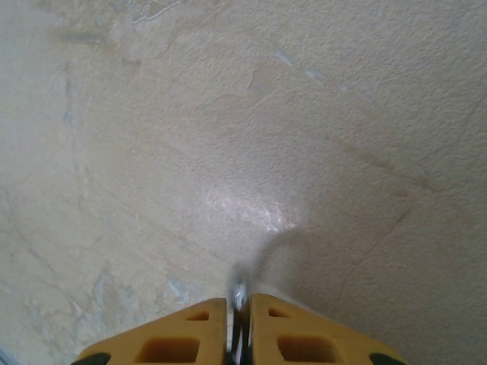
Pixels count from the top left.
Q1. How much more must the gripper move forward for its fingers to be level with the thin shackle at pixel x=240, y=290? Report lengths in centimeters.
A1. 1.8 cm

